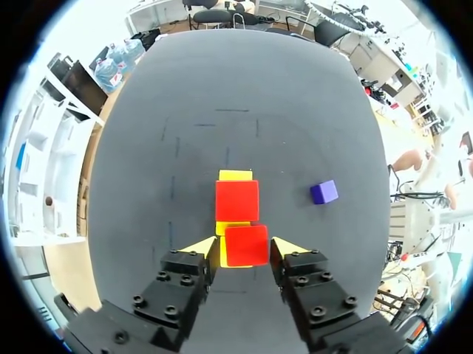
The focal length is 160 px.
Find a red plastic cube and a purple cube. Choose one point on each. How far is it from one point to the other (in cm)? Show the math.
Red plastic cube: pixel (247, 241), depth ≈ 10.1 cm
Purple cube: pixel (324, 193), depth ≈ 20.6 cm
Difference in the image plane ≈ 11.7 cm
Depth difference = 20.6 - 10.1 = 10.5 cm
Total distance = √(difference in the image plane² + depth difference²) = √(11.7² + 10.5²) = 15.7 cm
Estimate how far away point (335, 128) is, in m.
0.266
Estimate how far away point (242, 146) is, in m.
0.242
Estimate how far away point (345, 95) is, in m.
0.292
